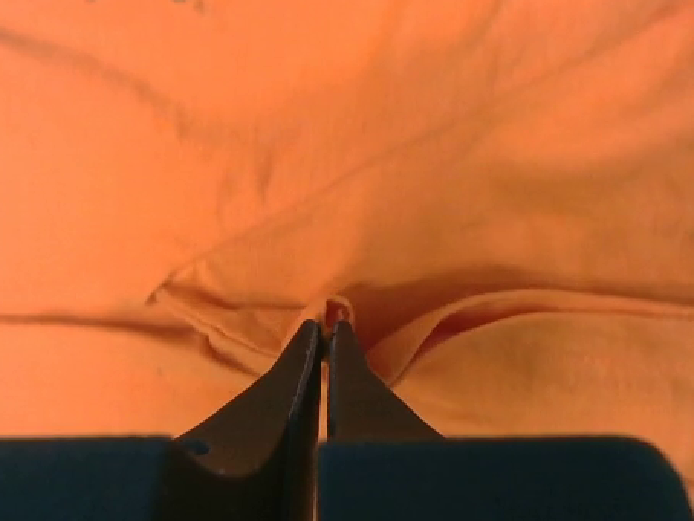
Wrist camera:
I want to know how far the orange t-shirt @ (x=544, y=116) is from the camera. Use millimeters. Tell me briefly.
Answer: The camera sees the orange t-shirt @ (x=544, y=116) at a depth of 134 millimeters.
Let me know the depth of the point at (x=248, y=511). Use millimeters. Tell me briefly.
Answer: The z-distance from the camera to the point at (x=248, y=511) is 48 millimeters.
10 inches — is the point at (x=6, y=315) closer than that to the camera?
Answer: yes
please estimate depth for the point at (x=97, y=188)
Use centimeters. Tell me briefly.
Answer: The point at (x=97, y=188) appears at a camera distance of 18.4 centimeters.
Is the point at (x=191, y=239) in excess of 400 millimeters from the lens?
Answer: no
